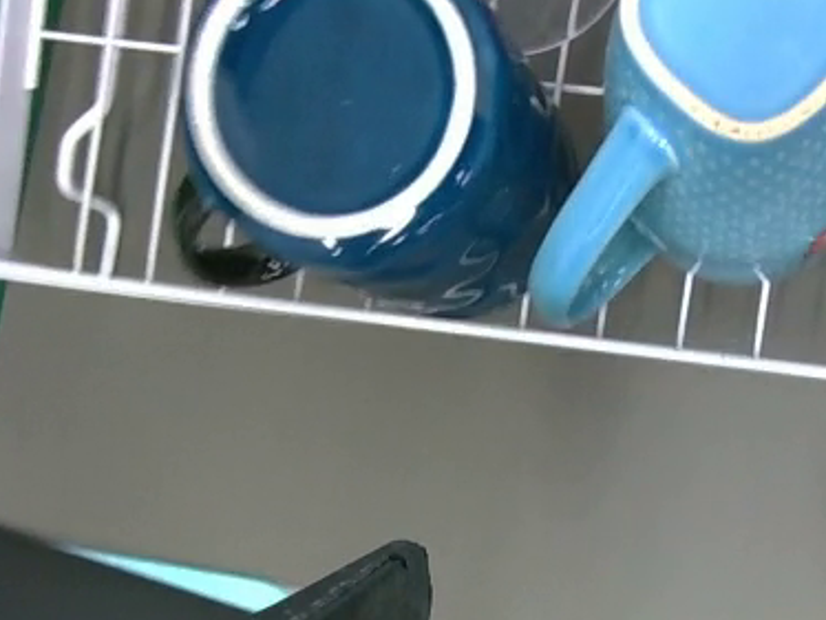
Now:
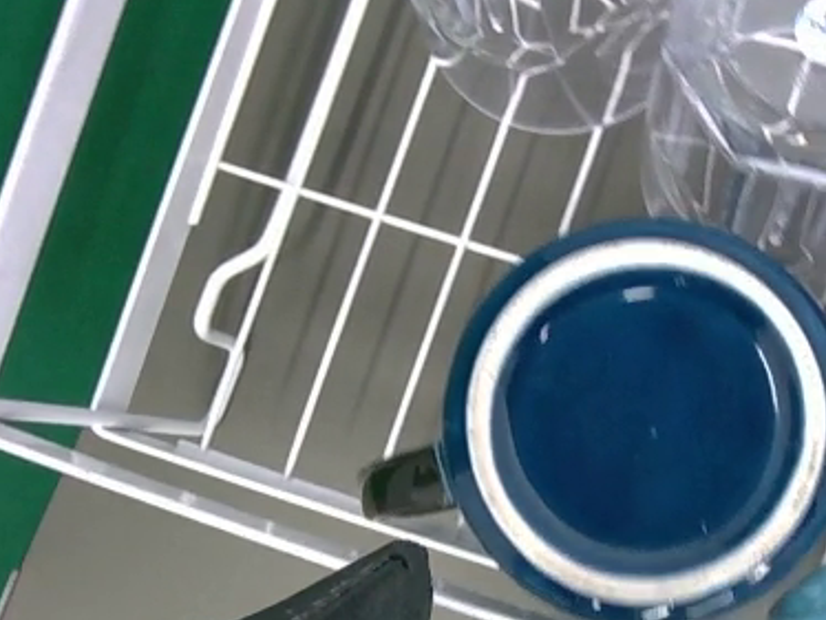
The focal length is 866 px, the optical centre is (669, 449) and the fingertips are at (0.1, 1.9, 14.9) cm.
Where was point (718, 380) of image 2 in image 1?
[387, 43]
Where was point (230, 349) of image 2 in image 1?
[81, 199]
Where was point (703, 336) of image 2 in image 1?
[367, 10]
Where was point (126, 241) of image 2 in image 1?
out of view
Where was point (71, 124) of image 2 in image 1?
out of view
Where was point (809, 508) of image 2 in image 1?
[472, 124]
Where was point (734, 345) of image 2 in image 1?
[391, 11]
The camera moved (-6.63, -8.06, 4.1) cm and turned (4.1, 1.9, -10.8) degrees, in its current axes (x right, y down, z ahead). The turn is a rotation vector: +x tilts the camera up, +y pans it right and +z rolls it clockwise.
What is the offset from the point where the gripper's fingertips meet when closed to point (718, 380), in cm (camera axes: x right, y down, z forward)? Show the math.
Match in image 1: (387, 43)
Lens distortion: small
Corrected for the turn = (387, 43) rotated by (-4.1, -1.9, 10.8) degrees = (439, 66)
Parallax in y = 66 - 380 = -314 px
Pixels from centre = 66 - 449 = -383 px
Depth = (focal length * move down - pixels from centre * move ahead) / parallax = (866 * (-8.06) - (-383) * 4.1) / (-314) = (-6979.96 - (-1570.3)) / (-314) = -5409.66 / (-314) = 17.2 cm
Right of the camera = (x - centre x) * depth / focal length = (718 - 669) * 17.2 / 866 = 1.0 cm
Down from the camera = (y - centre y) * depth / focal length = (380 - 449) * 17.2 / 866 = -1.4 cm
From the fingertips = (right, down, depth) - fingertips = (1.0, -1.4, 17.2) - (0.1, 1.9, 14.9) = (0.9, -3.3, 2.3) cm
Between the fingers? no
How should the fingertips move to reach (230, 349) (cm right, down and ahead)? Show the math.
Match in image 1: (81, 199)
Lens distortion: small
Corrected for the turn = (81, 199) rotated by (-4.1, -1.9, 10.8) degrees = (104, 152)
Parallax in y = 152 - 349 = -197 px
Pixels from centre = 152 - 449 = -297 px
Depth = (focal length * move down - pixels from centre * move ahead) / parallax = (866 * (-8.06) - (-297) * 4.1) / (-197) = (-6979.96 - (-1217.7)) / (-197) = -5762.26 / (-197) = 29.3 cm
Right of the camera = (x - centre x) * depth / focal length = (230 - 669) * 29.3 / 866 = -14.9 cm
Down from the camera = (y - centre y) * depth / focal length = (349 - 449) * 29.3 / 866 = -3.4 cm
From the fingertips = (right, down, depth) - fingertips = (-14.9, -3.4, 29.3) - (0.1, 1.9, 14.9) = (-15.0, -5.3, 14.4) cm
Between the fingers? no
